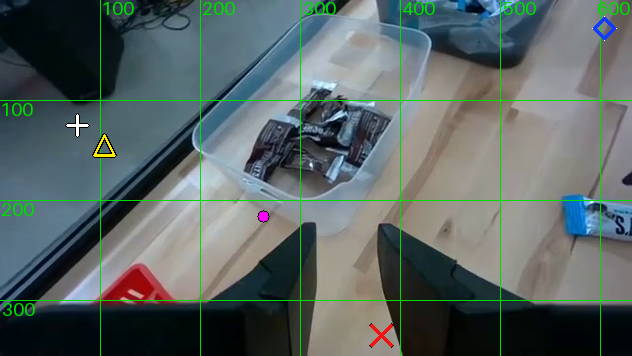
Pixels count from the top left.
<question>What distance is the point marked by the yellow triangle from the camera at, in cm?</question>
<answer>170.5 centimetres</answer>
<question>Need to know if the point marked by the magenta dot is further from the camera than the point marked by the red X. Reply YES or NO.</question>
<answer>YES</answer>
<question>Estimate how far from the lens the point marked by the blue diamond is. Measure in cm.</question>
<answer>35.1 centimetres</answer>
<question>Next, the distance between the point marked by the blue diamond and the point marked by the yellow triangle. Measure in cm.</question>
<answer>199.9 centimetres</answer>
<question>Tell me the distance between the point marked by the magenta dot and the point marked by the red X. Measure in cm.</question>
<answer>14.5 centimetres</answer>
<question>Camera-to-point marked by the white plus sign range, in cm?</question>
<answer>185.1 centimetres</answer>
